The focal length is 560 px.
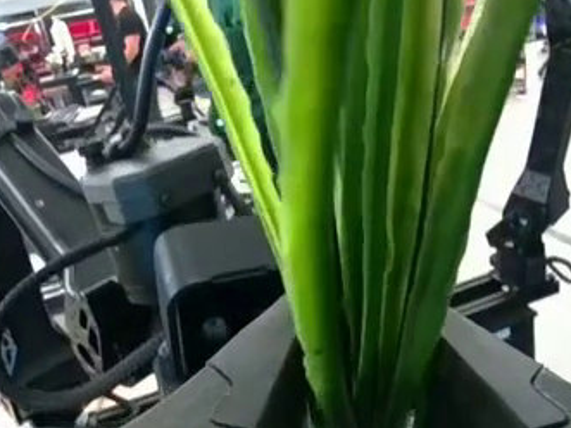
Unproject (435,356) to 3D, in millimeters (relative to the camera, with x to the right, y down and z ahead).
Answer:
(23, 22, 84)

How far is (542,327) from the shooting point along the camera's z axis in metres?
2.04

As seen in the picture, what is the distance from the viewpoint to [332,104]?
0.06 metres

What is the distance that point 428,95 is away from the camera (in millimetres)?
67

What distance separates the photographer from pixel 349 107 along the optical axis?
2.68 inches

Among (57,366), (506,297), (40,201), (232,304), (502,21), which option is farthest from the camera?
(506,297)

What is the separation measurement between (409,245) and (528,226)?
0.69m

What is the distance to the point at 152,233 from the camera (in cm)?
23.7

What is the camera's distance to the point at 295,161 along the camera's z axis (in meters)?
0.07

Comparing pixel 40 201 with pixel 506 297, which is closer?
pixel 40 201

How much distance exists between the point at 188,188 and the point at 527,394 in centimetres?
19.2

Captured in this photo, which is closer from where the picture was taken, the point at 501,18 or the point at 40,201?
the point at 501,18

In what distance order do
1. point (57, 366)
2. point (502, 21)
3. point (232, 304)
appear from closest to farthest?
1. point (502, 21)
2. point (232, 304)
3. point (57, 366)

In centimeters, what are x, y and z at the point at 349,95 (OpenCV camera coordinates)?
(0.8, -1.4, 6.7)

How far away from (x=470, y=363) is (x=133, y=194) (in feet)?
0.59

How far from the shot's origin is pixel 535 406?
0.205ft

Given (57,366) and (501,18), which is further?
(57,366)

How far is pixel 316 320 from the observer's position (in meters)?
0.08

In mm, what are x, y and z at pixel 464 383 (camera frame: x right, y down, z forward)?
(24, 23, 74)

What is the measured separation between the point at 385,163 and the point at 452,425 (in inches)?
1.56

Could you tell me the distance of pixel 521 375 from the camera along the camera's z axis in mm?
70
